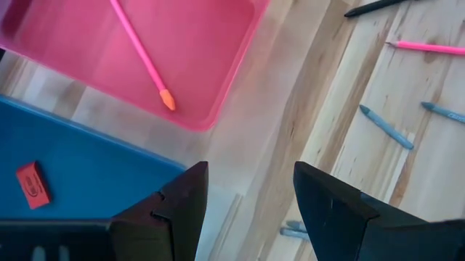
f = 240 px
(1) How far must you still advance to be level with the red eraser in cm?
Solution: 12.4 cm.
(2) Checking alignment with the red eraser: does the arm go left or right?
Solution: Left.
